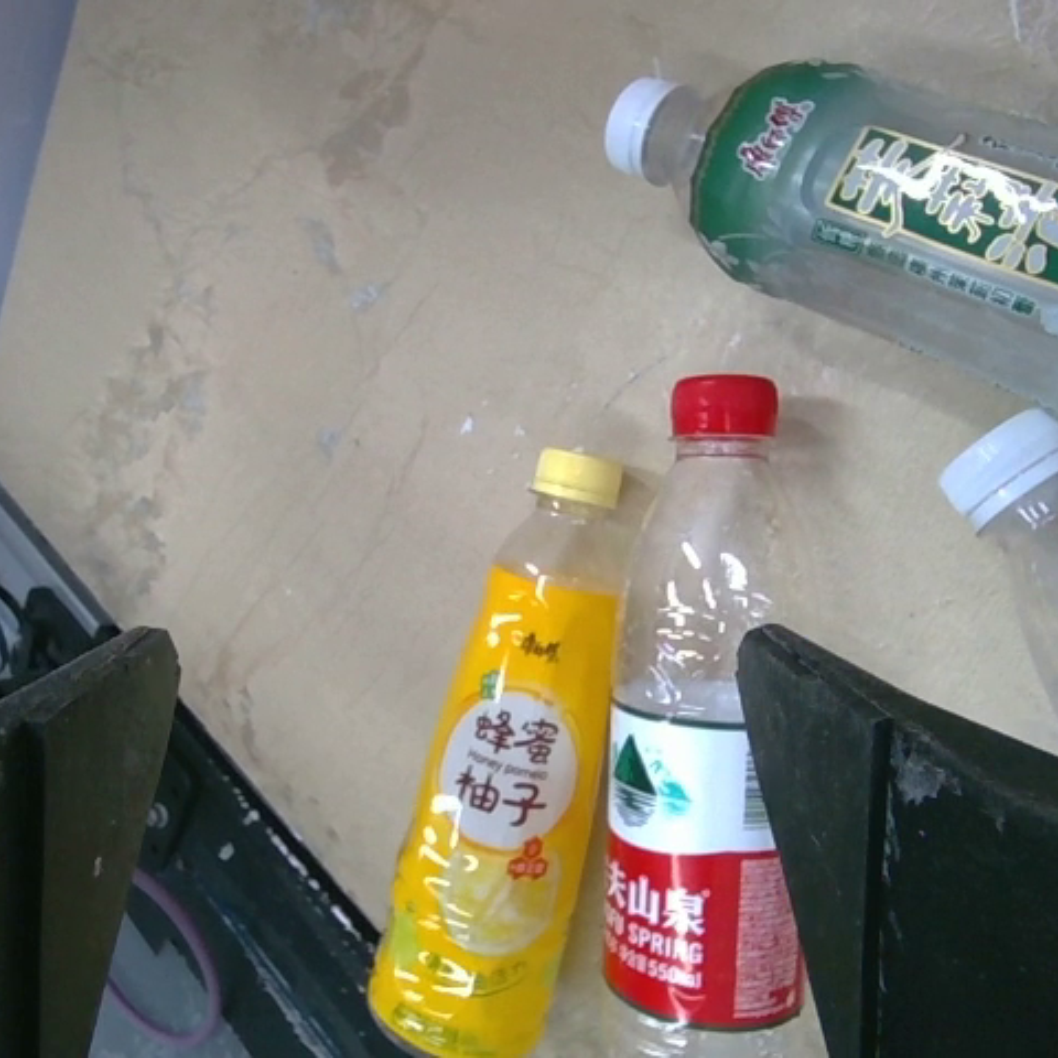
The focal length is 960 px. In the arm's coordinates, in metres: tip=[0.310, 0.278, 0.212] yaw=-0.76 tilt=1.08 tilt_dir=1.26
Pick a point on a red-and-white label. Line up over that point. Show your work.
Red-and-white label: at (704, 964)
Where the gripper would land: (862, 600)
Offset right in the image ≈ -0.027 m
Offset up in the image ≈ -0.103 m
Image right, in the arm's axes = (cos(yaw), sin(yaw)) = (cos(-0.76), sin(-0.76)) = (0.725, -0.689)
Image up, in the arm's axes = (-sin(yaw), cos(yaw)) = (0.689, 0.725)
Move = offset right × image right + offset up × image up = -0.027 × (0.725, -0.689) + (-0.103) × (0.689, 0.725) = (-0.091, -0.056) m
Goal = tip + move = (0.310, 0.278) + (-0.091, -0.056) = (0.219, 0.222) m
Distance to move = √((-0.091)² + (-0.056)²) = 0.107 m
Lined up before moving (within 0.02 m)? 0.107 ≥ 0.02, so no
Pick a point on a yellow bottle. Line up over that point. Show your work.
Yellow bottle: at (490, 869)
Where the gripper would land: (862, 600)
Offset right in the image ≈ -0.104 m
Offset up in the image ≈ -0.091 m
Image right, in the arm's axes = (cos(yaw), sin(yaw)) = (cos(-0.76), sin(-0.76)) = (0.725, -0.689)
Image up, in the arm's axes = (-sin(yaw), cos(yaw)) = (0.689, 0.725)
Move = offset right × image right + offset up × image up = -0.104 × (0.725, -0.689) + (-0.091) × (0.689, 0.725) = (-0.138, 0.006) m
Goal = tip + move = (0.310, 0.278) + (-0.138, 0.006) = (0.172, 0.284) m
Distance to move = √((-0.138)² + 0.006²) = 0.138 m
Lined up before moving (within 0.02 m)? 0.138 ≥ 0.02, so no
